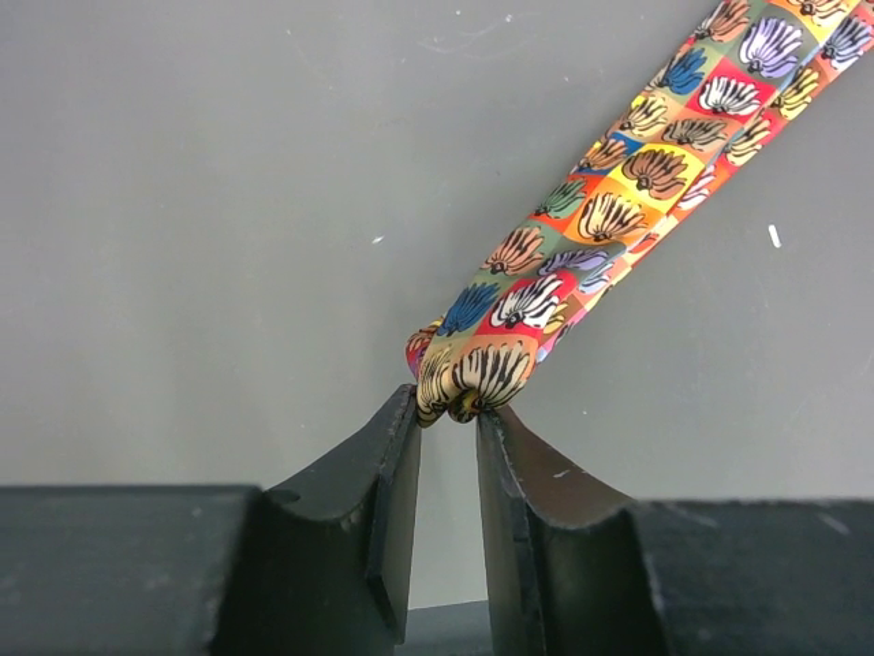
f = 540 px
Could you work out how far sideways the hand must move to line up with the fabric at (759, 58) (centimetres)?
9.6 cm right

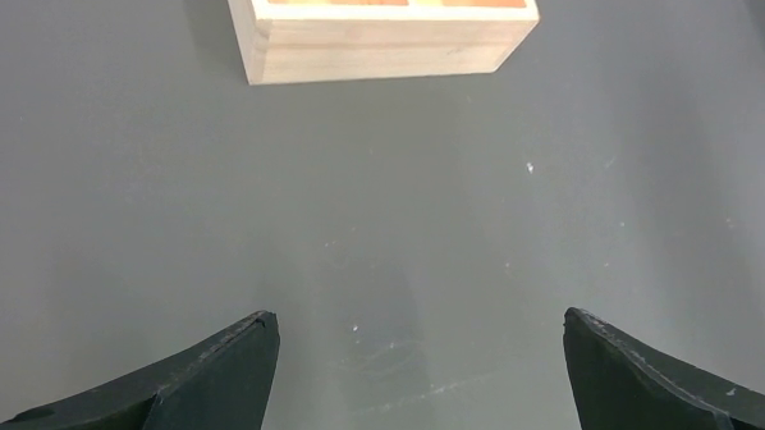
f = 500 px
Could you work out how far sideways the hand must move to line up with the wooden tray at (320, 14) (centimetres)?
4.3 cm left

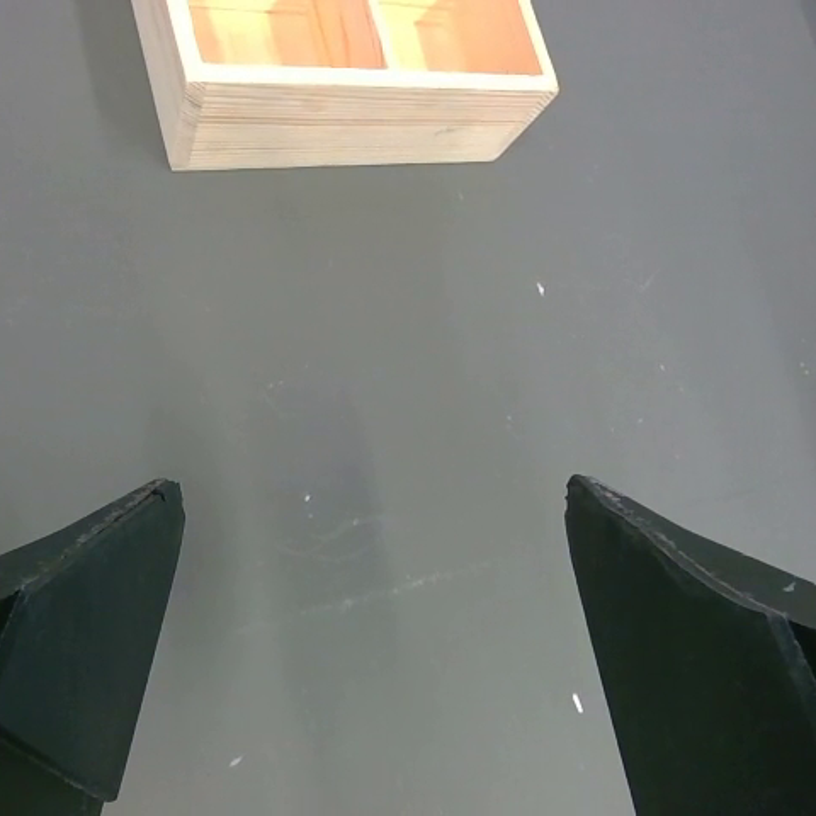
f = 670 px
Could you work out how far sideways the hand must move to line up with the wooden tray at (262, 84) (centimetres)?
3.5 cm left

